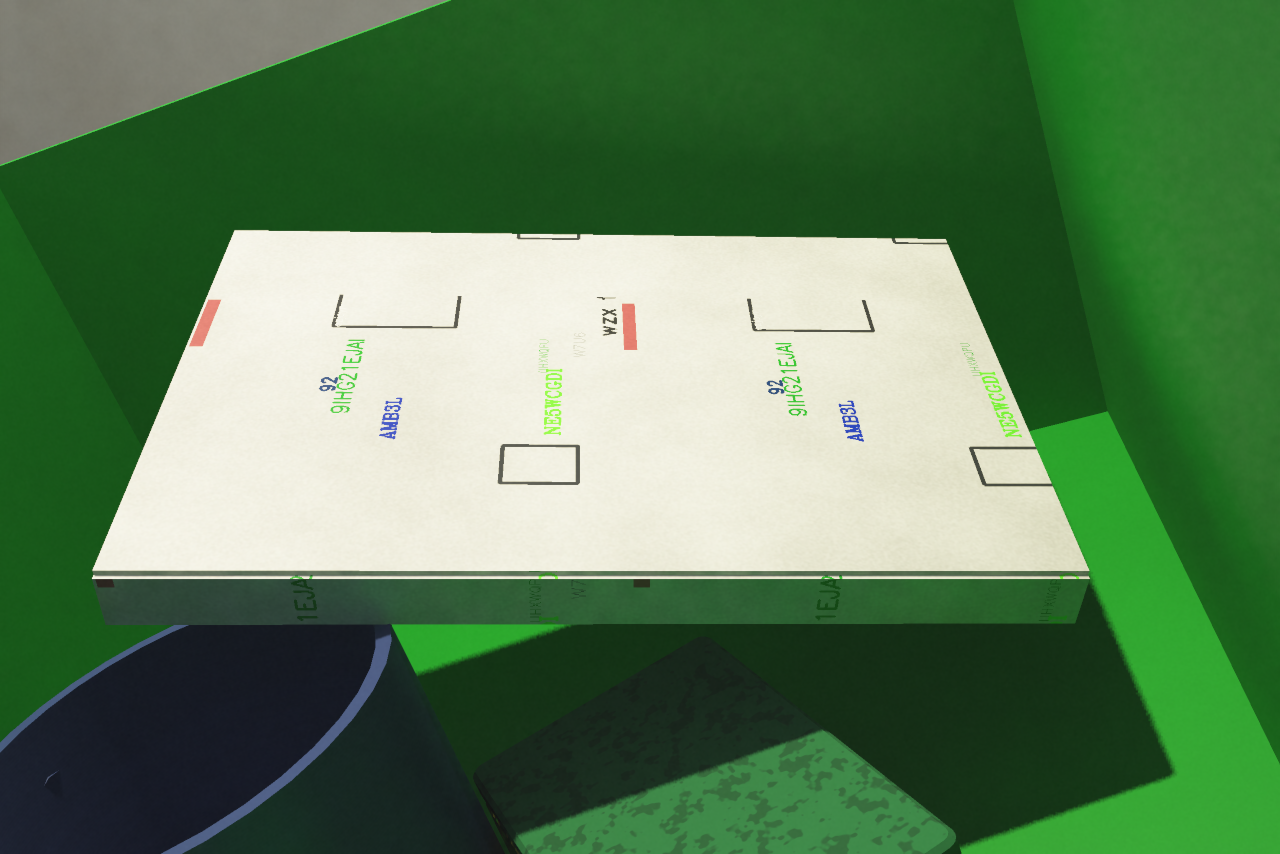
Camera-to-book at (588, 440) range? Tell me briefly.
26.6 cm from the camera.
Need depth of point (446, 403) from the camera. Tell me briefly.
Somewhere near 27.4 cm.
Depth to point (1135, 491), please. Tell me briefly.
34.2 cm or so.
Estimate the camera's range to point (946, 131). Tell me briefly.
It's roughly 35.5 cm from the lens.
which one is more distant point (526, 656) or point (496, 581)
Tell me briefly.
Point (526, 656), by depth.
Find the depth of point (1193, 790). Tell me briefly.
Depth: 24.7 cm.
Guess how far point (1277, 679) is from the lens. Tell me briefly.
Around 22.3 cm.
